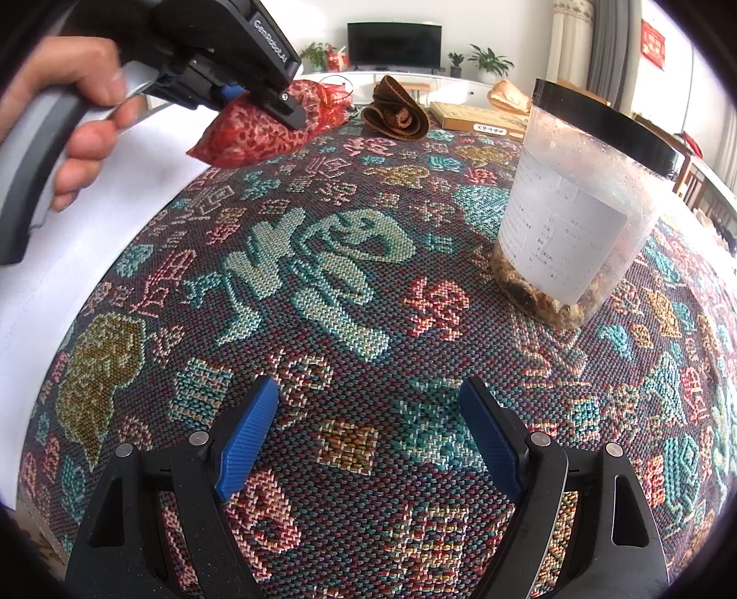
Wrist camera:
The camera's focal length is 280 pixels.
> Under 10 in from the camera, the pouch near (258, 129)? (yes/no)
yes
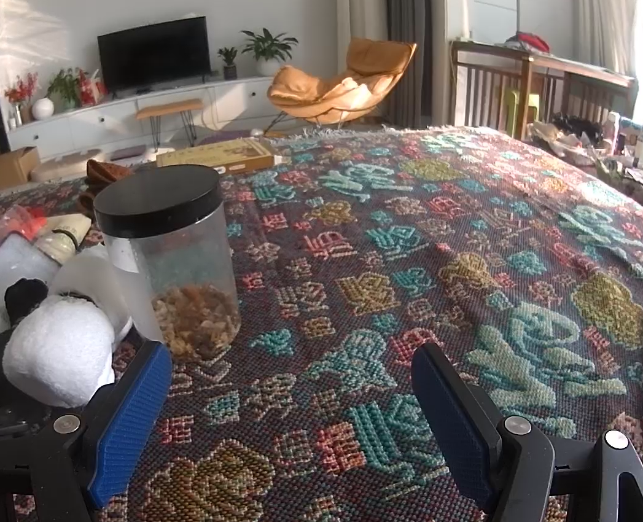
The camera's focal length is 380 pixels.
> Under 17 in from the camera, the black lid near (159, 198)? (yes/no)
yes
